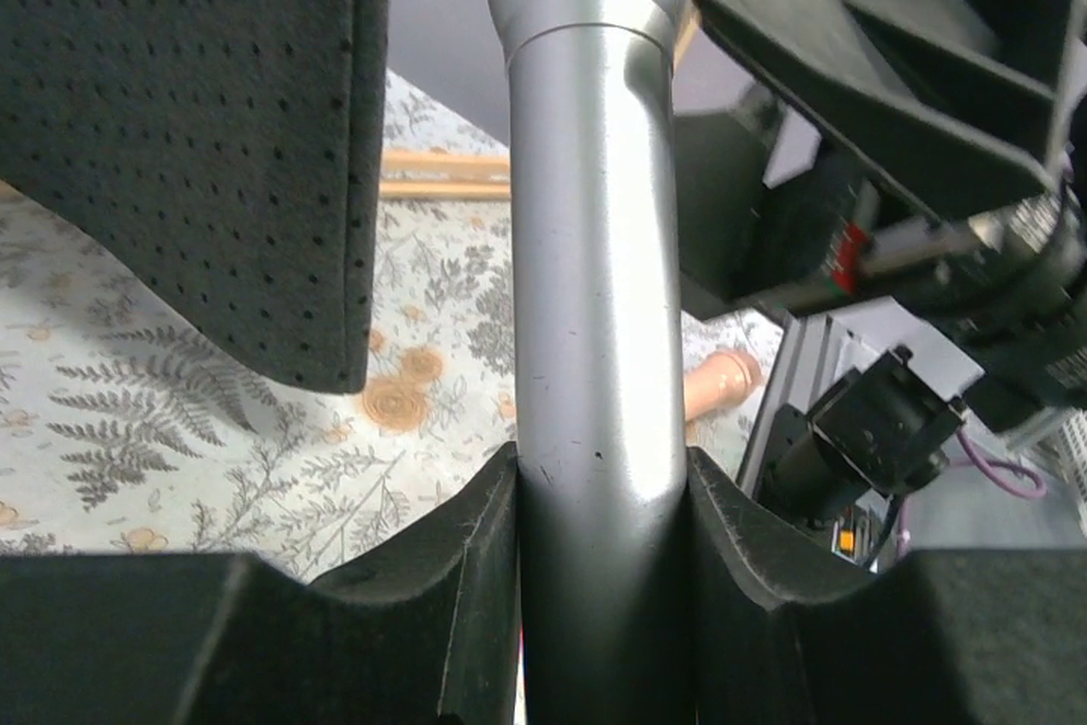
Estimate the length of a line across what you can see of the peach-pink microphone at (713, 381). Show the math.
Actual size ≈ 4.4 cm
Opposite edges: (702, 363), (729, 408)
Size in the image = √((729 − 702)² + (408 − 363)²) = 52 px
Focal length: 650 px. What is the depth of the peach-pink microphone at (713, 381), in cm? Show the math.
Distance from the camera = focal length × actual size ÷ size in the image = 650 × 4.4 ÷ 52 = 55.0 cm
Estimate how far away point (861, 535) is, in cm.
52.7
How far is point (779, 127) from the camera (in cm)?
22.6
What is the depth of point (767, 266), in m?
0.20
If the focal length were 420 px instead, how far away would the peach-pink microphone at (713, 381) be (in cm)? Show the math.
Distance from the camera = focal length × actual size ÷ size in the image = 420 × 4.4 ÷ 52 = 35.5 cm
